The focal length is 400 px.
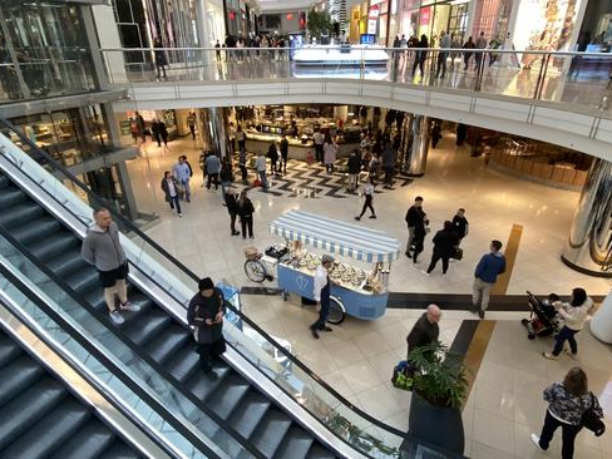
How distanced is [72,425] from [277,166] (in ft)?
41.3

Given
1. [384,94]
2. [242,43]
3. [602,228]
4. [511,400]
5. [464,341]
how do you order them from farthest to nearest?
[242,43] → [384,94] → [602,228] → [464,341] → [511,400]

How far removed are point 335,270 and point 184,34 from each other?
61.6ft

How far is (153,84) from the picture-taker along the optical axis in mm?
12004

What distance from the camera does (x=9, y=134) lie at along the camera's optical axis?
6364mm

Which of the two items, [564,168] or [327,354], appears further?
[564,168]

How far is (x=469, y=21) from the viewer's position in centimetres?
1751

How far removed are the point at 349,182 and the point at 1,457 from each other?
11.5 metres

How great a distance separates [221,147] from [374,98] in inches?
231

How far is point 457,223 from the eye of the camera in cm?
854

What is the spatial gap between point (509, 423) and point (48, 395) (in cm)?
545

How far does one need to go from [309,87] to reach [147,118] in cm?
1064

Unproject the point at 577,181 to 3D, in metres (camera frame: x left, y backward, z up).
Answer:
(-9.16, -12.95, 1.63)

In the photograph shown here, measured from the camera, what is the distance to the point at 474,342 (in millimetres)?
6755

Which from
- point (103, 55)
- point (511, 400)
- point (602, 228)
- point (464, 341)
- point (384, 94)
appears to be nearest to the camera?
point (511, 400)

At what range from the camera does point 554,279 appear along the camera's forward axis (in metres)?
8.46

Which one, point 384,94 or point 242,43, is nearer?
point 384,94

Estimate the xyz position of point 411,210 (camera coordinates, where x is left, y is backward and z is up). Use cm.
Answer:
(-238, -882, 43)

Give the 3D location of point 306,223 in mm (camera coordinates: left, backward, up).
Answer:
(-31, -7626, 107)

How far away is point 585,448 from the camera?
194 inches

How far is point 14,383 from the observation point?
12.3 ft

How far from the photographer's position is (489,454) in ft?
16.2

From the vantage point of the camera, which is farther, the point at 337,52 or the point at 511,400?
the point at 337,52
